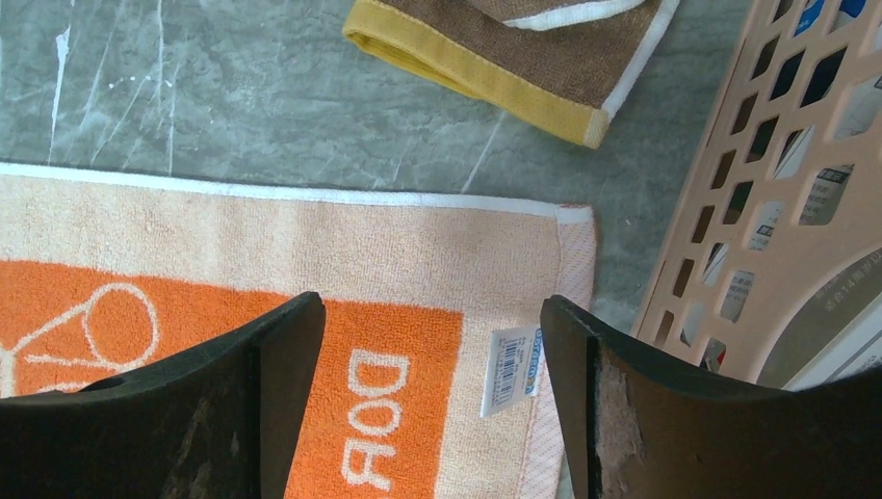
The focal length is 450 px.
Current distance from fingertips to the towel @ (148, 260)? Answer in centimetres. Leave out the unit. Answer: 17.1
